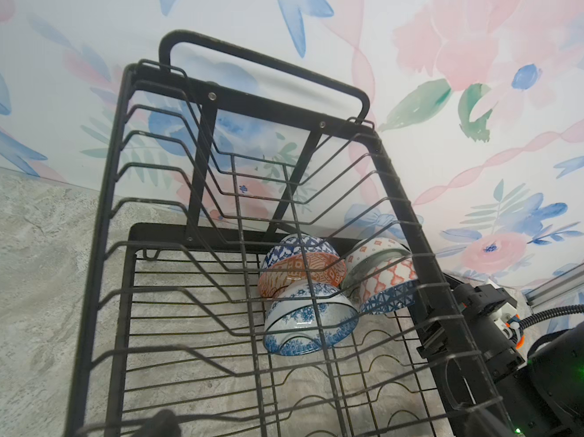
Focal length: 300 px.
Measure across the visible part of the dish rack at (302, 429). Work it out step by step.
True size ≈ 21.6 cm
Edge pixels: (90, 257), (459, 314)
Size in pixels = sqrt((459 - 90)^2 + (314 - 257)^2) = 373 px
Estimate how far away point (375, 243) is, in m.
0.425
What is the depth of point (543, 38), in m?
0.314
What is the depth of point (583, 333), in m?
0.232
